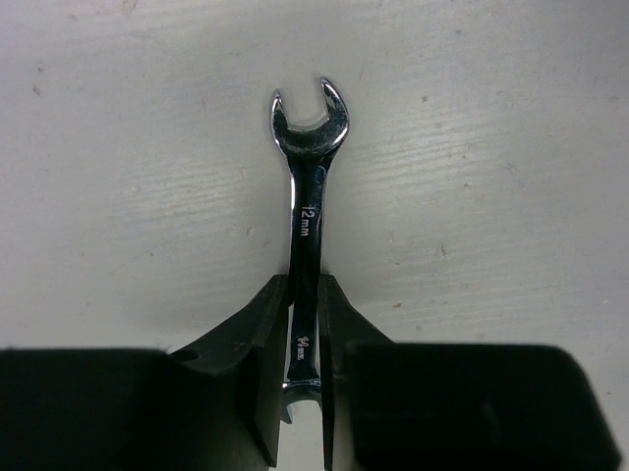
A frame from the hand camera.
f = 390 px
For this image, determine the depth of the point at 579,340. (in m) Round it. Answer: Roughly 0.17 m
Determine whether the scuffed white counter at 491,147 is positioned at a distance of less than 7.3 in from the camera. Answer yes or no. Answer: Yes
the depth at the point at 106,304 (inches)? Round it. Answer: Roughly 6 in
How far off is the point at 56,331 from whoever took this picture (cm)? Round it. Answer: Roughly 15 cm
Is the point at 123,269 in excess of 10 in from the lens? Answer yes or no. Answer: No
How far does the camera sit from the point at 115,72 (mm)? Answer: Roughly 110 mm
